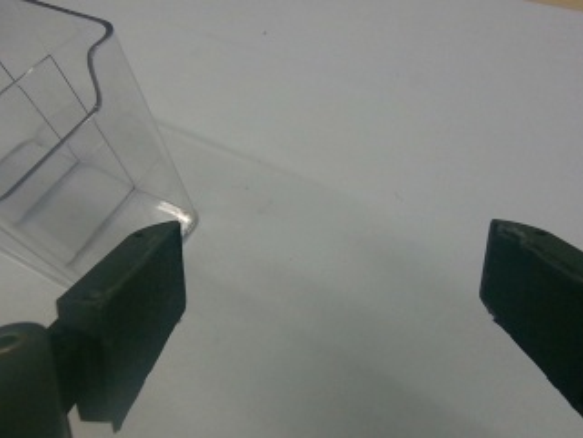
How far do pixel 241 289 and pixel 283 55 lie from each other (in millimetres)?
168

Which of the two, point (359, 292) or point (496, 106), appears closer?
point (359, 292)

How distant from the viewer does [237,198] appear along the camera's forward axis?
0.206 meters

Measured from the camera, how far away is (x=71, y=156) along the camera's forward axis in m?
0.114

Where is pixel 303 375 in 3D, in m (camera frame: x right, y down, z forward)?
(0.005, 0.062, 0.158)

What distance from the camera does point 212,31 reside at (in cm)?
28.9

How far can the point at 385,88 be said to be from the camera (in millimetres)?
244

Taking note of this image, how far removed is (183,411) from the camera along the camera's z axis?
0.505 feet

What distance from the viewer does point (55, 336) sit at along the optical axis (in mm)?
64

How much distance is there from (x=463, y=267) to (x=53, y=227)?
161 mm

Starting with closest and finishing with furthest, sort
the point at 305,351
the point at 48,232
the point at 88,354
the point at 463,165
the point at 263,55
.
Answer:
the point at 88,354 < the point at 48,232 < the point at 305,351 < the point at 463,165 < the point at 263,55

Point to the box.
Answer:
(28, 172)

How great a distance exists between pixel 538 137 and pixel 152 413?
0.765 feet

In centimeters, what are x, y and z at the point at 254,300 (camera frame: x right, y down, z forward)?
(-1.6, 3.6, 17.6)

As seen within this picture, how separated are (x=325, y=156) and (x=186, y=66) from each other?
0.124m

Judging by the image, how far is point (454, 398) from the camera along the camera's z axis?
5.91 inches

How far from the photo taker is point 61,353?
0.063 meters

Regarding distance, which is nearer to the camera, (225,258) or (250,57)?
(225,258)
